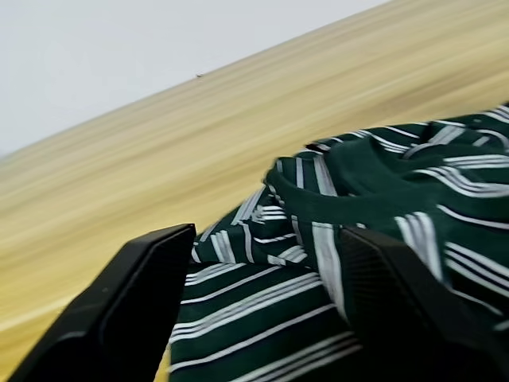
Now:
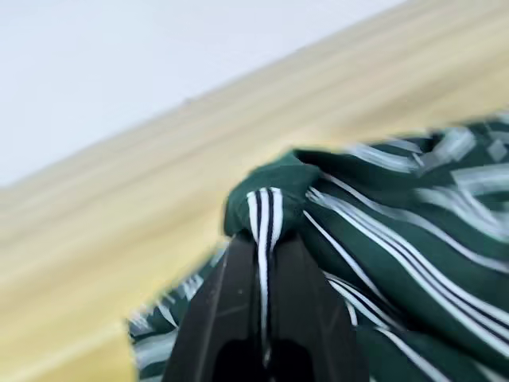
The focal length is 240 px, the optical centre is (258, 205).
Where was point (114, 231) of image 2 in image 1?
[133, 194]
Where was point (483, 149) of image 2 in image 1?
[469, 135]
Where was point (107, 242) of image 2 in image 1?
[129, 203]
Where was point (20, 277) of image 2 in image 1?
[47, 230]
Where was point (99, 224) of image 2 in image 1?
[119, 188]
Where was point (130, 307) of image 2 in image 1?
hidden
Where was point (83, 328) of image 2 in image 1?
hidden
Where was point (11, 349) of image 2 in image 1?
[48, 287]
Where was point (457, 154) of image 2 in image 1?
[445, 139]
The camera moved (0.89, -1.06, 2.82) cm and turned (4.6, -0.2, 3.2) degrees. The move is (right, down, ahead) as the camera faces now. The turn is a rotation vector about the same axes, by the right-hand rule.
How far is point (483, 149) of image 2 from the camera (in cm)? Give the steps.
In image 1: (469, 135)
Lens distortion: small
Corrected for the turn = (469, 135) rotated by (-4.6, 0.2, -3.2) degrees = (462, 144)
Shift in x = 462 - 483 = -21 px
Pixels from centre = 462 - 258 = 204 px
Depth = (focal length * move right - pixels from centre * move ahead) / shift = (240 * 0.89 - 204 * 2.82) / (-21) = (213.6 - 575.28) / (-21) = -361.68 / (-21) = 17.2 cm
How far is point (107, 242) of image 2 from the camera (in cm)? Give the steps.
In image 1: (129, 203)
Lens distortion: small
Corrected for the turn = (129, 203) rotated by (-4.6, 0.2, -3.2) degrees = (130, 229)
Shift in x = 130 - 107 = 23 px
Pixels from centre = 130 - 258 = -128 px
Depth = (focal length * move right - pixels from centre * move ahead) / shift = (240 * 0.89 - (-128) * 2.82) / 23 = (213.6 - (-360.96)) / 23 = 574.56 / 23 = 25.0 cm
